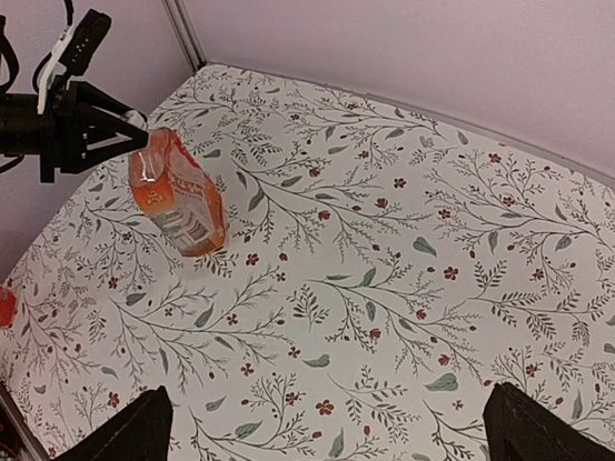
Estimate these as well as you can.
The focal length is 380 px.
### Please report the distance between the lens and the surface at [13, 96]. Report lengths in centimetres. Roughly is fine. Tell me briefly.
I'd estimate 26 cm.

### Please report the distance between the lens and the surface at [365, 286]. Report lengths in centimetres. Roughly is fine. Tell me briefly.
I'd estimate 42 cm.

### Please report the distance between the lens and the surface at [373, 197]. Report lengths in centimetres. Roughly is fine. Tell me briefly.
I'd estimate 48 cm.

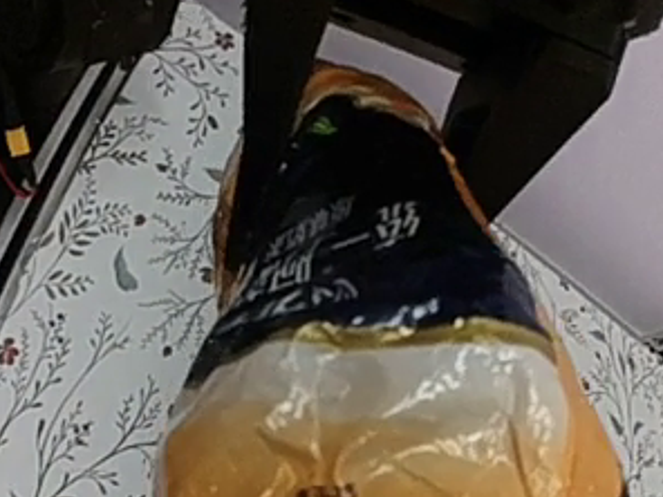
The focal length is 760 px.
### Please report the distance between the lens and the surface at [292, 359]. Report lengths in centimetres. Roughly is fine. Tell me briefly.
I'd estimate 9 cm.

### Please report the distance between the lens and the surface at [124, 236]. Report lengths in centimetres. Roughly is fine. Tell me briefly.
I'd estimate 46 cm.

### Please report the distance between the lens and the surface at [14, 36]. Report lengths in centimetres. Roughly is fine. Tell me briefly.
I'd estimate 35 cm.

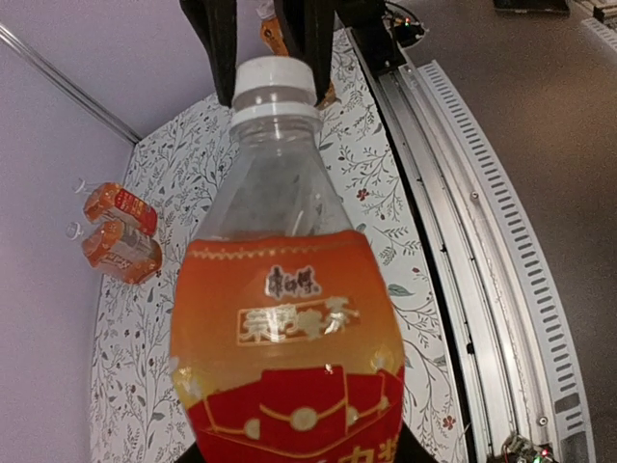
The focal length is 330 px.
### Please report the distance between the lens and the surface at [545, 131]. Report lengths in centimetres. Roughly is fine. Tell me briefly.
I'd estimate 36 cm.

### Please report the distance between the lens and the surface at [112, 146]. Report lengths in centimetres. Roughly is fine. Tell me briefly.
I'd estimate 88 cm.

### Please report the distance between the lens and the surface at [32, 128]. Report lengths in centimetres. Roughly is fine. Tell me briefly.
I'd estimate 61 cm.

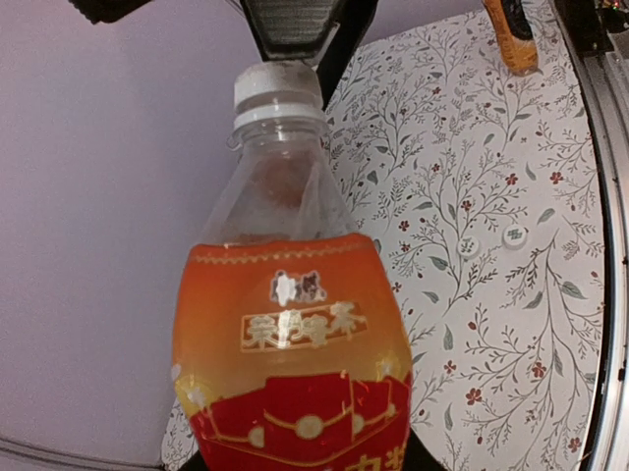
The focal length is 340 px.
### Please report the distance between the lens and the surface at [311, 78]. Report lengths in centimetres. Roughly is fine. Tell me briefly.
I'd estimate 10 cm.

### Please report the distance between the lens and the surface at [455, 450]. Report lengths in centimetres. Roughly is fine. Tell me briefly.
I'd estimate 29 cm.

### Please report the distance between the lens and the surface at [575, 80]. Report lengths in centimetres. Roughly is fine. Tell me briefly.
I'd estimate 37 cm.

